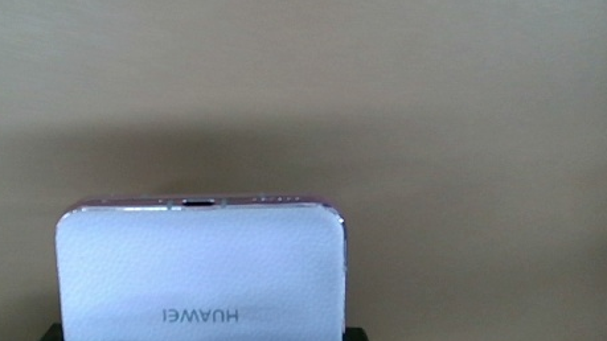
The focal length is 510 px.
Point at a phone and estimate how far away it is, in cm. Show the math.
Location: (204, 303)
Edge pixels: (64, 329), (343, 329)
Size in pixels = 343 - 64 = 279 px
Actual size ~ 7.0 cm
Distance from the camera = focal length * actual size / size in pixels = 510 * 7.0 / 279 = 12.8 cm
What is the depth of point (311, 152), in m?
0.222
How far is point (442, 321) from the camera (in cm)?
25.0
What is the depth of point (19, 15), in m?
0.188
